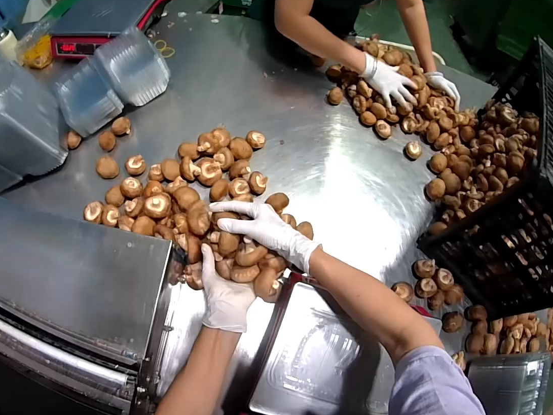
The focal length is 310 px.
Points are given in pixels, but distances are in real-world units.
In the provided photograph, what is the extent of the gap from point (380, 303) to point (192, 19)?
0.908 meters

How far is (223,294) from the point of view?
42.7 cm

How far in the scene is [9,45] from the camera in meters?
0.600

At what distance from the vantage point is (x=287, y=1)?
590mm

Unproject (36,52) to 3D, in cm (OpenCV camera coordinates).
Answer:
(-71.3, -48.3, 65.6)

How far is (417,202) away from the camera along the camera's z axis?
685 millimetres

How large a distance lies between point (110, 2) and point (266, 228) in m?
0.825

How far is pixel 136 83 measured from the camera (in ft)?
2.026

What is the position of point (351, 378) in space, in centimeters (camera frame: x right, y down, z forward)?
(13.1, 26.9, 43.4)

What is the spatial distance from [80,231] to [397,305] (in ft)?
1.506

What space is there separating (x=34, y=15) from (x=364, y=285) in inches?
77.81

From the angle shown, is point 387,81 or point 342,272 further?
point 387,81

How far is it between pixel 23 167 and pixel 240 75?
57.6 centimetres

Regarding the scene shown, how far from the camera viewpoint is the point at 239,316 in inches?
16.11

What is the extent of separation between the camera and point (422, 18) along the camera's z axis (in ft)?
2.339

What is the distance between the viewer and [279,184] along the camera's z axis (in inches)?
25.91

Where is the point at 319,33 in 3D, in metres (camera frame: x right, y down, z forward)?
(0.116, -0.395, 0.637)

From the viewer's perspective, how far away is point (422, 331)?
336mm

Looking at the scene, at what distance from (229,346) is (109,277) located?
0.637ft
